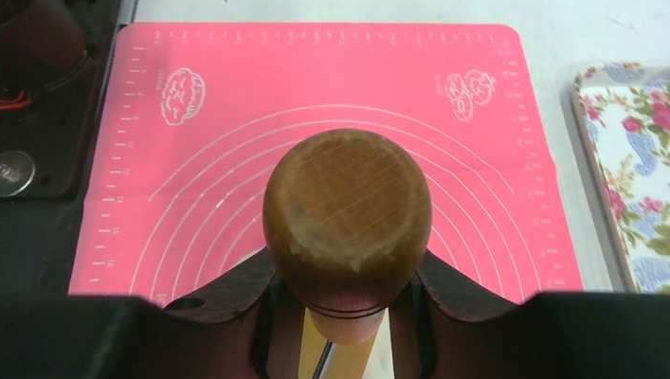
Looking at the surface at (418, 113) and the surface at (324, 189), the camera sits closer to the surface at (324, 189).
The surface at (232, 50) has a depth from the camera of 30.2 cm.
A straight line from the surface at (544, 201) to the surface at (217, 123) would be 22.4 cm long.
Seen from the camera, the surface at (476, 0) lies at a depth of 32.6 cm.
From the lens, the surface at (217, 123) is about 28.0 cm away.
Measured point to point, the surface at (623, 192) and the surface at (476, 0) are 18.6 cm apart.
